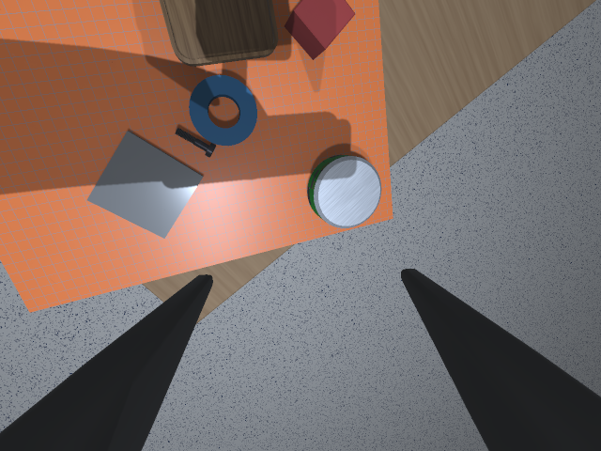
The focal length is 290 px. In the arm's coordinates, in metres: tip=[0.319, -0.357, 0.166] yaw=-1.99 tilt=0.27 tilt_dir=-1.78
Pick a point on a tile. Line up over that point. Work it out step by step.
Tile: pixel (145, 185)
Where the gripper would land: (254, 192)
Offset right in the image ≈ -0.113 m
Offset up in the image ≈ 0.018 m
Image right, in the arm's axes = (cos(yaw), sin(yaw)) = (cos(-1.99), sin(-1.99)) = (-0.407, -0.913)
Image up, in the arm's axes = (-sin(yaw), cos(yaw)) = (0.913, -0.407)
Move = offset right * image right + offset up * image up = -0.113 * (-0.407, -0.913) + 0.018 * (0.913, -0.407) = (0.062, 0.096) m
New position = tip + move = (0.319, -0.357) + (0.062, 0.096) = (0.381, -0.261) m
Length of the move = sqrt(0.062^2 + 0.096^2) = 0.114 m
Lined up before the move (within 0.02 m)? 0.114 >= 0.02, so no
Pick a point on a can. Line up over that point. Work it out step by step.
Can: pixel (344, 191)
Where the gripper would land: (254, 192)
Offset right in the image ≈ 0.098 m
Offset up in the image ≈ 0.000 m
Image right, in the arm's axes = (cos(yaw), sin(yaw)) = (cos(-1.99), sin(-1.99)) = (-0.407, -0.913)
Image up, in the arm's axes = (-sin(yaw), cos(yaw)) = (0.913, -0.407)
Move = offset right * image right + offset up * image up = 0.098 * (-0.407, -0.913) + 0.000 * (0.913, -0.407) = (-0.040, -0.089) m
New position = tip + move = (0.319, -0.357) + (-0.040, -0.089) = (0.279, -0.446) m
Length of the move = sqrt((-0.040)^2 + (-0.089)^2) = 0.098 m
Lined up before the move (within 0.02 m)? 0.098 >= 0.02, so no
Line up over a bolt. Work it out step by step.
Bolt: pixel (196, 142)
Where the gripper would land: (254, 192)
Offset right in the image ≈ -0.056 m
Offset up in the image ≈ 0.059 m
Image right, in the arm's axes = (cos(yaw), sin(yaw)) = (cos(-1.99), sin(-1.99)) = (-0.407, -0.913)
Image up, in the arm's axes = (-sin(yaw), cos(yaw)) = (0.913, -0.407)
Move = offset right * image right + offset up * image up = -0.056 * (-0.407, -0.913) + 0.059 * (0.913, -0.407) = (0.077, 0.027) m
New position = tip + move = (0.319, -0.357) + (0.077, 0.027) = (0.396, -0.330) m
Length of the move = sqrt(0.077^2 + 0.027^2) = 0.082 m
Lined up before the move (within 0.02 m)? 0.082 >= 0.02, so no
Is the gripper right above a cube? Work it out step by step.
Cube: pixel (318, 23)
Where the gripper would land: (254, 192)
Offset right in the image ≈ 0.068 m
Offset up in the image ≈ 0.160 m
Image right, in the arm's axes = (cos(yaw), sin(yaw)) = (cos(-1.99), sin(-1.99)) = (-0.407, -0.913)
Image up, in the arm's axes = (-sin(yaw), cos(yaw)) = (0.913, -0.407)
Move = offset right * image right + offset up * image up = 0.068 * (-0.407, -0.913) + 0.160 * (0.913, -0.407) = (0.118, -0.127) m
New position = tip + move = (0.319, -0.357) + (0.118, -0.127) = (0.437, -0.484) m
Length of the move = sqrt(0.118^2 + (-0.127)^2) = 0.173 m
Lined up (within 0.02 m)? 0.173 >= 0.02, so no
